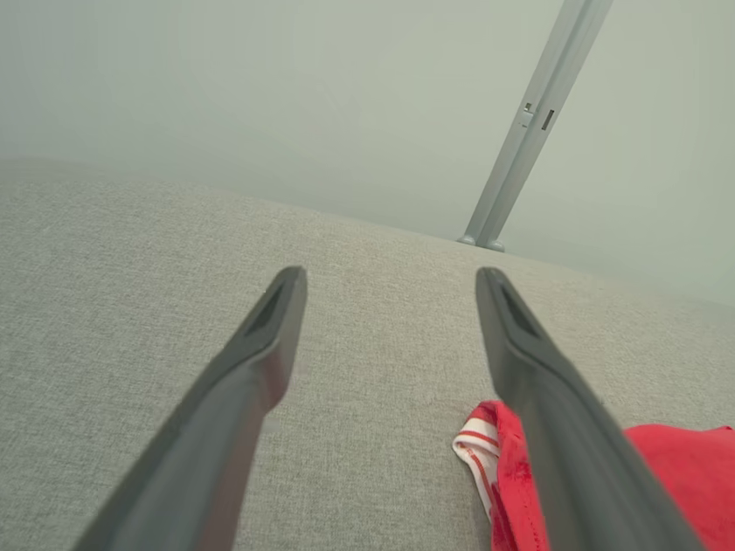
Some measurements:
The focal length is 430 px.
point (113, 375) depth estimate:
23 centimetres
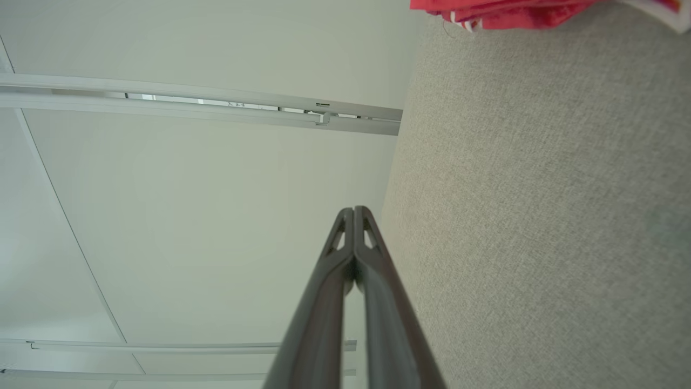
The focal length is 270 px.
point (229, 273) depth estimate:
95 centimetres
